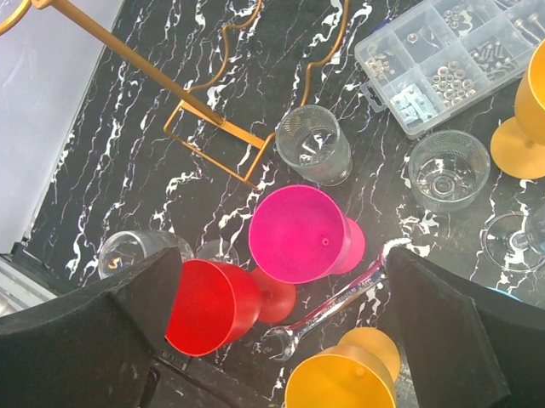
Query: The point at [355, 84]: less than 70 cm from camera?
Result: Yes
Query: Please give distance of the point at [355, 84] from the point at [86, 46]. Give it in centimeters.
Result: 49.7 cm
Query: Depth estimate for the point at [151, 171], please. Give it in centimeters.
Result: 58.4 cm
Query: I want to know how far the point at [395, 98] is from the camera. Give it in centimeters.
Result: 42.8 cm
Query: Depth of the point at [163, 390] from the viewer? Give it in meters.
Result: 0.518 m
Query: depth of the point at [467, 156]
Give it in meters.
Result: 0.363 m
